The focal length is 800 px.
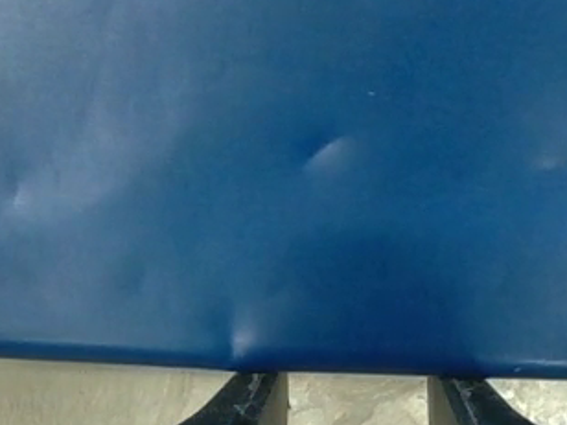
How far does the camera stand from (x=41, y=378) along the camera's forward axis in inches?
7.42

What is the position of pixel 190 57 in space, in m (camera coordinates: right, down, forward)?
(-0.012, -0.021, 0.112)

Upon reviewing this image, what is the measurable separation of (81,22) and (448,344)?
6.8 centimetres

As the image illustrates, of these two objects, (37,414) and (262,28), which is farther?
(37,414)

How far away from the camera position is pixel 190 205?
0.12m

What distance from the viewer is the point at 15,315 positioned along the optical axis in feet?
0.39

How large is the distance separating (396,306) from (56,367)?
0.336 ft

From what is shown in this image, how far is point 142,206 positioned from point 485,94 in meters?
0.05

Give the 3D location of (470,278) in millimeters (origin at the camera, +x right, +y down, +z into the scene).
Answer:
(27, 10, 114)

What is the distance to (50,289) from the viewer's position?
0.391ft

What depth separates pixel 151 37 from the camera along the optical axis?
0.11 m

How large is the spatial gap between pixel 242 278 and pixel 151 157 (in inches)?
0.83

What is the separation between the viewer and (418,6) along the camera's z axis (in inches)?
4.25

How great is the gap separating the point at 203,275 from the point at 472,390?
4.3 cm

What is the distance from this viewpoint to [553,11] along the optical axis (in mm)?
106

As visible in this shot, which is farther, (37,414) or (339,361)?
(37,414)

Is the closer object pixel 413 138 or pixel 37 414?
pixel 413 138

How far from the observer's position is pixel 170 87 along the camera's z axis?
0.11 m

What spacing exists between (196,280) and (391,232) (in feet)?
0.10

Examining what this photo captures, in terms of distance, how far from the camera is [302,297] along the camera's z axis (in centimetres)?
11.6

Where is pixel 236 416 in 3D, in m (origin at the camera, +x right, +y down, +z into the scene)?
(-0.006, 0.027, 0.105)
